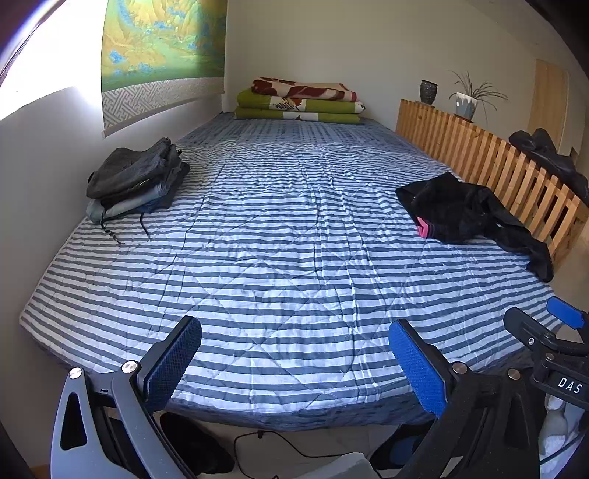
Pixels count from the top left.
Would you say the striped bed located at [279, 258] lies more than 30 centimeters from where the camera is? (Use "not visible" if it's out of view.)
Yep

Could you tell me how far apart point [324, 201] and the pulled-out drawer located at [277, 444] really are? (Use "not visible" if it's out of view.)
not visible

